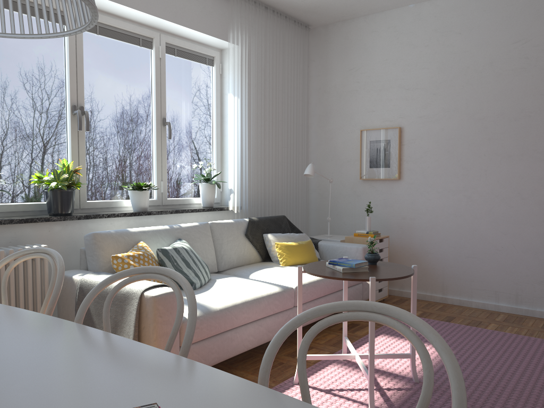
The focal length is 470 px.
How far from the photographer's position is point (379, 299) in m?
4.50

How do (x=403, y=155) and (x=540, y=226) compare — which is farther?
(x=403, y=155)

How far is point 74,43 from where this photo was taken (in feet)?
11.1

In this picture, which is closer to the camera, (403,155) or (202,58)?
(202,58)

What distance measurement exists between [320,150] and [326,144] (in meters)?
0.10

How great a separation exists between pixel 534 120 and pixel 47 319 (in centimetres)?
410

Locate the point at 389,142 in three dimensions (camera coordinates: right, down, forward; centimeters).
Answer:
(119, -71, 479)

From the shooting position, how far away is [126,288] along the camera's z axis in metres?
2.47

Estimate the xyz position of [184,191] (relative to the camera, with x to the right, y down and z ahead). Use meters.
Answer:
(-0.80, -0.19, 4.30)

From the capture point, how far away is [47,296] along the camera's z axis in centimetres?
156

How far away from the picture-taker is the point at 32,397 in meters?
0.83

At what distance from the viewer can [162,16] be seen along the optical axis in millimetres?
3715

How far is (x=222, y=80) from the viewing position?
457 cm

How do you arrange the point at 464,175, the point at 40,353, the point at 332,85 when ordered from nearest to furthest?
the point at 40,353 < the point at 464,175 < the point at 332,85

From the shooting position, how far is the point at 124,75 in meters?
3.75

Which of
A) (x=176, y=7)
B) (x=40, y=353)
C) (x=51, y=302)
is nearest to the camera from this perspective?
(x=40, y=353)

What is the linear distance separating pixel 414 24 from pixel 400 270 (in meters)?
3.05

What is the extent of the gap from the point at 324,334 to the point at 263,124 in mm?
2134

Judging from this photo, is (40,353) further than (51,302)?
No

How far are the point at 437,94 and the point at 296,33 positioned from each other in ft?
5.28

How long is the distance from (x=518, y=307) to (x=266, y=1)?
366cm

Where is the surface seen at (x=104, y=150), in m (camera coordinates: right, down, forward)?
(-1.29, -0.48, 3.64)

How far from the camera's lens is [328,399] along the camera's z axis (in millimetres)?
2497
